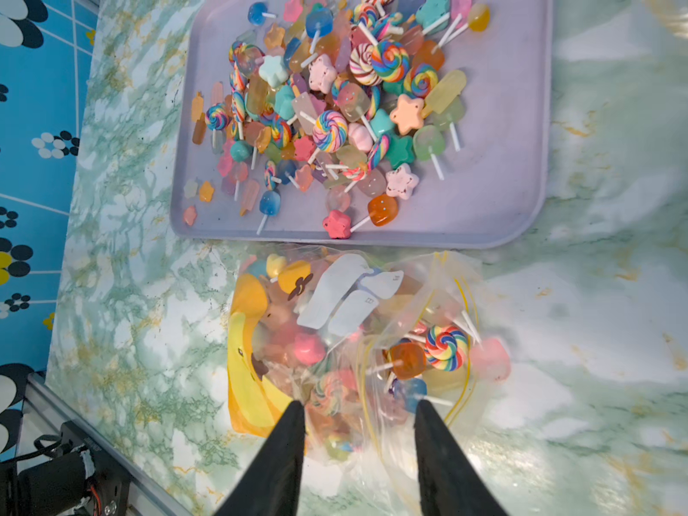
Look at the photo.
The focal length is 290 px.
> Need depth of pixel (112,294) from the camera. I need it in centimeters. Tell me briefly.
The camera sees pixel (112,294) at a depth of 43.6 centimeters.
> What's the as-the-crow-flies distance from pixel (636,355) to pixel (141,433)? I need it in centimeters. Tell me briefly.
The segment joining pixel (636,355) and pixel (141,433) has a length of 47.7 centimeters.
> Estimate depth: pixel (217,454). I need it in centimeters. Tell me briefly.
Looking through the camera, pixel (217,454) is about 28.9 centimeters away.
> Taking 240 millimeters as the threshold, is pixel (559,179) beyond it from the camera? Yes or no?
No
